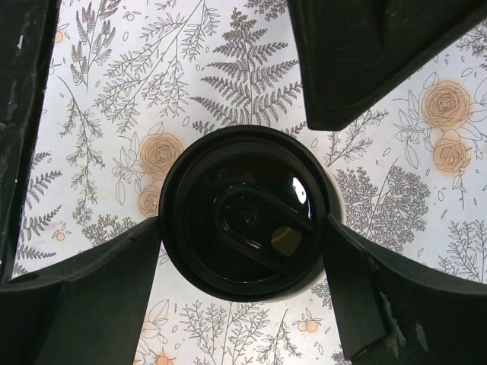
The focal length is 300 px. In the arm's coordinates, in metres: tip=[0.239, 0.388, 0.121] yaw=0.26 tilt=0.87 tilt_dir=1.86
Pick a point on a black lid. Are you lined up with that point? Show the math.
Black lid: at (246, 204)
Spot straight below the gripper: (241, 224)
Offset right in the picture ≈ 0.003 m
Offset up in the picture ≈ 0.011 m
Picture right, in the arm's axes = (cos(yaw), sin(yaw)) = (cos(0.26), sin(0.26)) = (0.966, 0.257)
Picture up, in the arm's axes = (-sin(yaw), cos(yaw)) = (-0.257, 0.966)
Move = offset right × picture right + offset up × picture up = 0.003 × (0.966, 0.257) + 0.011 × (-0.257, 0.966) = (0.000, 0.011) m
New position = tip + move = (0.239, 0.388) + (0.000, 0.011) = (0.239, 0.399) m
Distance to move = √(0.000² + 0.011²) = 0.011 m
Lined up (within 0.02 m)? 0.011 < 0.02, so yes
